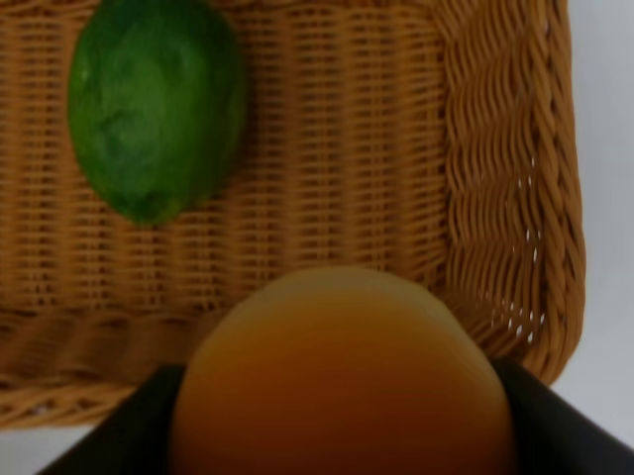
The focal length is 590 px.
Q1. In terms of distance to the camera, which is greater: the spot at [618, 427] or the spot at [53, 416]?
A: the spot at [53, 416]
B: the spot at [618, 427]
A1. B: the spot at [618, 427]

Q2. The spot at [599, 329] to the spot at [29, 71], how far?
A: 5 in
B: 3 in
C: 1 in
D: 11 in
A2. D: 11 in

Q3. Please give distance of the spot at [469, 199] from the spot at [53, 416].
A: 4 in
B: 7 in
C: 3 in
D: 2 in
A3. B: 7 in

